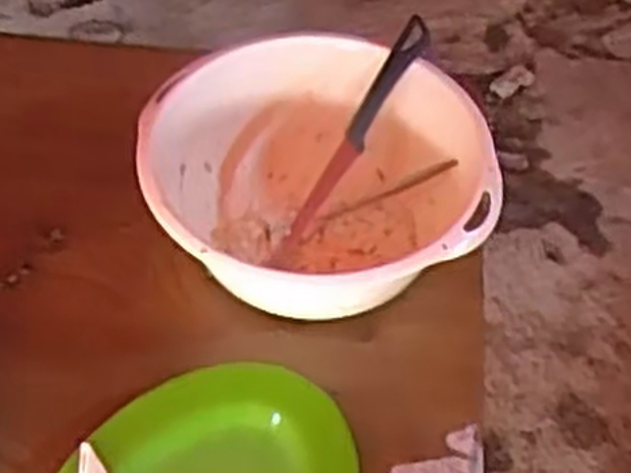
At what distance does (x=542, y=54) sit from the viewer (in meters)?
2.155

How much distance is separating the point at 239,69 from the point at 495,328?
0.994 metres

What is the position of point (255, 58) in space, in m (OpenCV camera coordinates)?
(-0.046, -0.136, 0.798)

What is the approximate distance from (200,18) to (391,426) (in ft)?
5.192

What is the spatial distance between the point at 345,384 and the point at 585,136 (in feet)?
4.514

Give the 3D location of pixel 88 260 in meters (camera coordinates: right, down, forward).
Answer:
(-0.170, 0.018, 0.795)

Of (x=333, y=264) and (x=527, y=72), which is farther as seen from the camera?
(x=527, y=72)

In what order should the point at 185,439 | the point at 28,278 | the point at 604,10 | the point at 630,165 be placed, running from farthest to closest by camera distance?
the point at 604,10
the point at 630,165
the point at 28,278
the point at 185,439

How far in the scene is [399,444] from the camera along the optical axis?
72.5 cm

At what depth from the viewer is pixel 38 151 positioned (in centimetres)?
83.9

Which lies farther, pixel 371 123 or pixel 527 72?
pixel 527 72

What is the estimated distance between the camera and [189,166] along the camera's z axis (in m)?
0.821

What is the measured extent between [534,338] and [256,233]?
991 millimetres

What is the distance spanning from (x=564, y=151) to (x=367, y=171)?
1186 millimetres

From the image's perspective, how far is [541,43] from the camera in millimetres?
2174

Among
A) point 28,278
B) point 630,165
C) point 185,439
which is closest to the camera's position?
point 185,439

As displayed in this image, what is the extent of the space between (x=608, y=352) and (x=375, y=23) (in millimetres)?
1021

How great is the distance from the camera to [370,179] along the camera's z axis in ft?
2.821

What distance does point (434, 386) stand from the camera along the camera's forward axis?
2.492 feet

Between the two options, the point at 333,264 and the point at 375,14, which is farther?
the point at 375,14

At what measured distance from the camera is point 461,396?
762 millimetres

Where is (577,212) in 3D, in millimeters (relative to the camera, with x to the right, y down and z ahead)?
(470, -44, 1880)

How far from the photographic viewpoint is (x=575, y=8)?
2273mm
